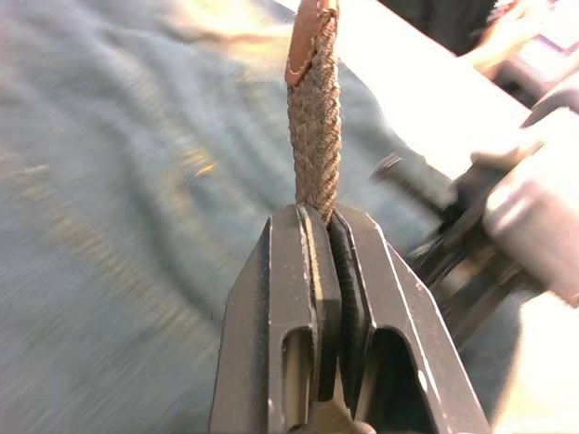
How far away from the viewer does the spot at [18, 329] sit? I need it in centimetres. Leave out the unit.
14.1
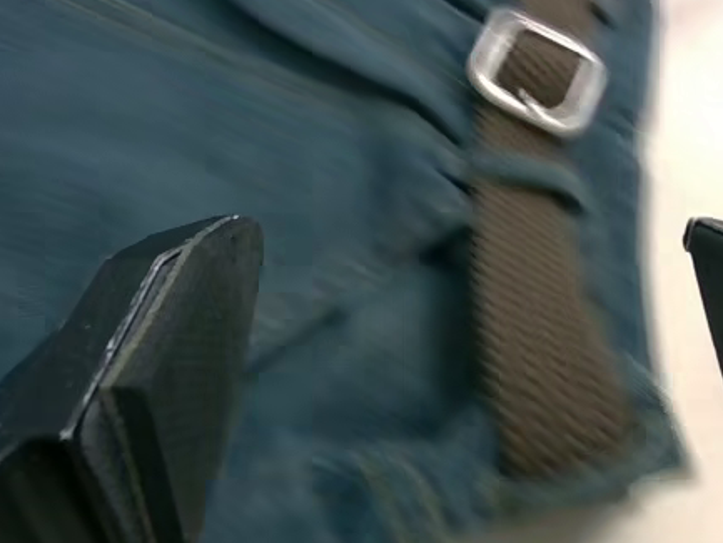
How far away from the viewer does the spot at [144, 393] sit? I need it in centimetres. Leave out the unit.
6.3
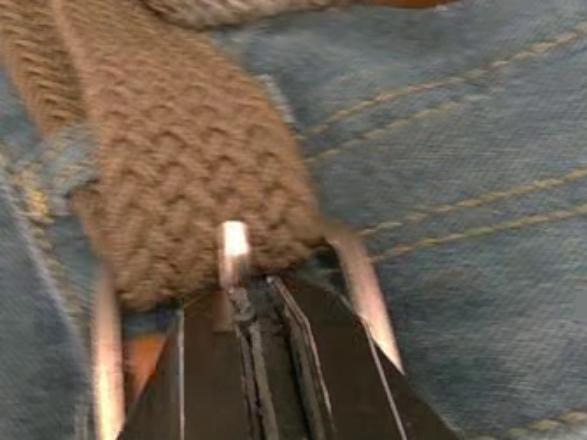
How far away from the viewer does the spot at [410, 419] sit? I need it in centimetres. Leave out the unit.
6.7
